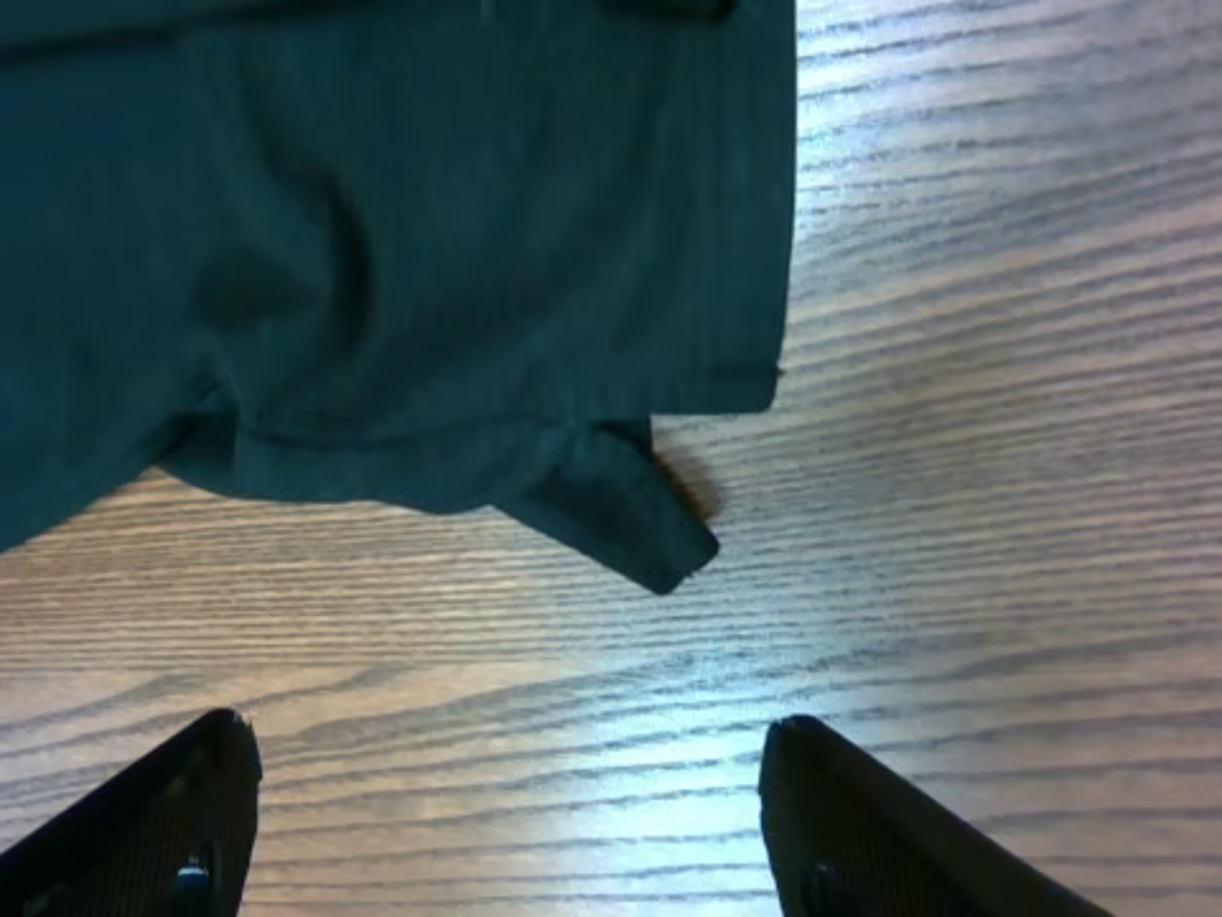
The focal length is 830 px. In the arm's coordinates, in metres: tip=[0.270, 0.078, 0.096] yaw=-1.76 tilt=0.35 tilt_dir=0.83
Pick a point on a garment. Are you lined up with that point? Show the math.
Garment: pixel (306, 250)
Going straight down, the gripper lands at: (640, 506)
Offset right in the image ≈ -0.084 m
Offset up in the image ≈ 0.056 m
Image right, in the arm's axes = (cos(yaw), sin(yaw)) = (cos(-1.76), sin(-1.76)) = (-0.188, -0.982)
Image up, in the arm's axes = (-sin(yaw), cos(yaw)) = (0.982, -0.188)
Move = offset right × image right + offset up × image up = -0.084 × (-0.188, -0.982) + 0.056 × (0.982, -0.188) = (0.071, 0.072) m
Target = tip + move = (0.270, 0.078) + (0.071, 0.072) = (0.341, 0.150) m
Distance to move = √(0.071² + 0.072²) = 0.101 m
Lined up (within 0.02 m)? 0.101 ≥ 0.02, so no
